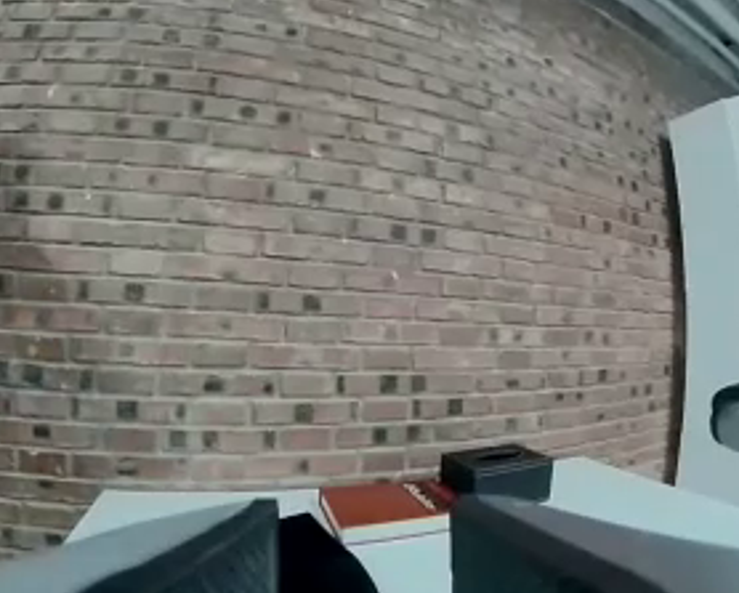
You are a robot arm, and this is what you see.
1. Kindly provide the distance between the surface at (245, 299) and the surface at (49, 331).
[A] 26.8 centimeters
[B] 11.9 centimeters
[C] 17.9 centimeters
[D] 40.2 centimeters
[D]
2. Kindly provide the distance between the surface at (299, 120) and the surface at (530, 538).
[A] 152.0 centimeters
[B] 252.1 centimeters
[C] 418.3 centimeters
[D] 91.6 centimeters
[D]
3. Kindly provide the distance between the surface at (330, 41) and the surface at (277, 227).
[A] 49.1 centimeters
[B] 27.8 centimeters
[A]
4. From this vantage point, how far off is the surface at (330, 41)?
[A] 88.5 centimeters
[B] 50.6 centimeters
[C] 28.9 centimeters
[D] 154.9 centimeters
[A]
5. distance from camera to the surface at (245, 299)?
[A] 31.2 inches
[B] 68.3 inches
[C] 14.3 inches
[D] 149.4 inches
[A]
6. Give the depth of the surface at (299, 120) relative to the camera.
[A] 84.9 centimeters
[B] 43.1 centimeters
[A]
